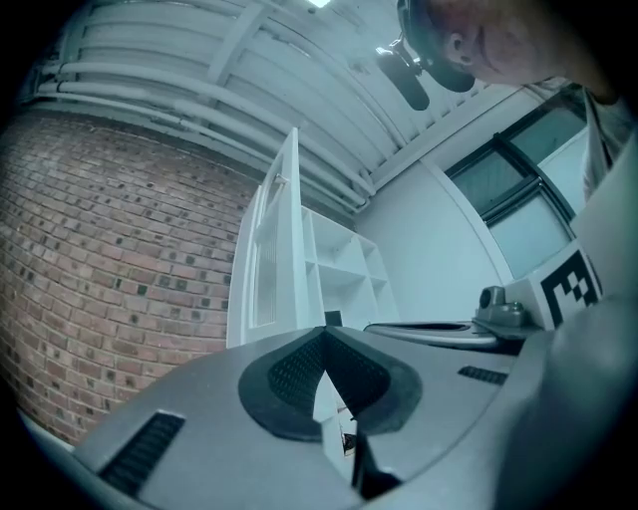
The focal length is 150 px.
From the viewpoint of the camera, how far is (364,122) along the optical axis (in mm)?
1168

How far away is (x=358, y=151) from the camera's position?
4.762ft

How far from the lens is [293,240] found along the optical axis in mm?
191

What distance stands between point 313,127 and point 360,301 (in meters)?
1.562

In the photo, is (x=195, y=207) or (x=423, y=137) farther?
(x=423, y=137)

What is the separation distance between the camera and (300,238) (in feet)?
0.650

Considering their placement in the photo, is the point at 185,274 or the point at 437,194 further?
the point at 437,194

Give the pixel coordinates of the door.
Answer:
(275, 260)

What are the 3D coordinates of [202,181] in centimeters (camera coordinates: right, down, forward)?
(-74.2, -45.2, 74.8)

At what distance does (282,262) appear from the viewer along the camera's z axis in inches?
7.69

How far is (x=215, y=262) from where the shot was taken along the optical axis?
2.099 feet

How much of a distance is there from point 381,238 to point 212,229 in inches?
58.73

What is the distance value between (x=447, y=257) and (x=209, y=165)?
75.89 inches

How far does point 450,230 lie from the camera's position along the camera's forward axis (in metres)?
1.027

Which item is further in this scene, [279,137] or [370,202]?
[370,202]

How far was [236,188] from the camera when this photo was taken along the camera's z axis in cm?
91.2

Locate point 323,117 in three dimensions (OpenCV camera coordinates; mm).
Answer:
(22, -1269, 1109)

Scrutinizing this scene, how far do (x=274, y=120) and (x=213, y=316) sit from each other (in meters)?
1.218
